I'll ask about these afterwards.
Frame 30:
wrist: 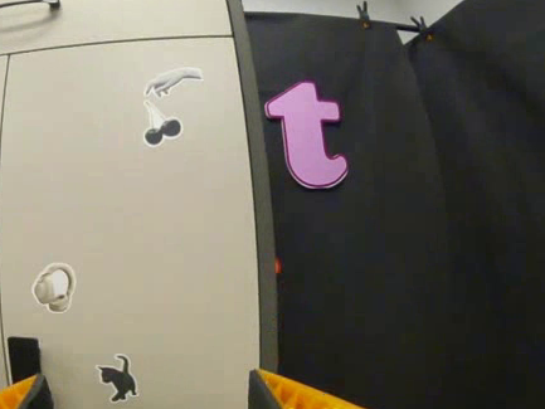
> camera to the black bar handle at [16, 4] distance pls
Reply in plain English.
Approximately 15.2 inches.
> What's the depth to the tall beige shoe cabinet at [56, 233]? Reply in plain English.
The tall beige shoe cabinet at [56, 233] sits about 15.5 inches away.
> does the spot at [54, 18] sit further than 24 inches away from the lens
No.
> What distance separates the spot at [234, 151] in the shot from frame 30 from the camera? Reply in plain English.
Looks like 17.8 inches.
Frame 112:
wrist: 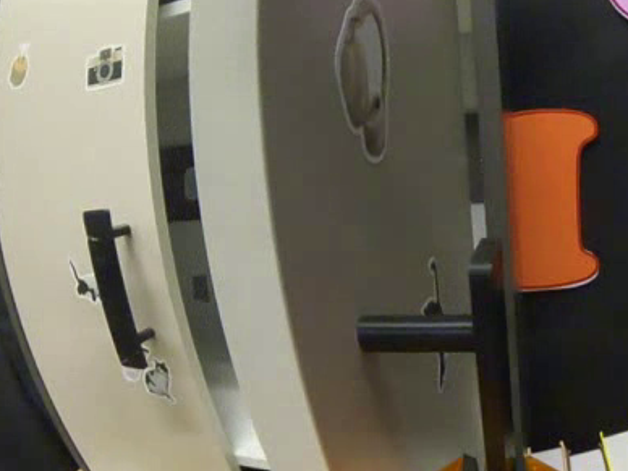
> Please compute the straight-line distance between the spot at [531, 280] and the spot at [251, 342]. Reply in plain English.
I'd say 16.5 inches.
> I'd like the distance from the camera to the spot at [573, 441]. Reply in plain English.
18.7 inches or so.
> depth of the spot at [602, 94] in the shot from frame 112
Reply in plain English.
That's 16.5 inches.
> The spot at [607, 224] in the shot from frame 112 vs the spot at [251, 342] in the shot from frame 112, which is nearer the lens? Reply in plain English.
Should be the spot at [251, 342] in the shot from frame 112.
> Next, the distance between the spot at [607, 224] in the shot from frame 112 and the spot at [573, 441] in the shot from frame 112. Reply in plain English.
That's roughly 10.9 inches.
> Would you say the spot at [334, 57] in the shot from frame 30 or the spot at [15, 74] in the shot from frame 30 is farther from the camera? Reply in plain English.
The spot at [334, 57] in the shot from frame 30 is further away.
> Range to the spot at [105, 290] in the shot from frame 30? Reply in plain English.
Depth: 15.8 inches.
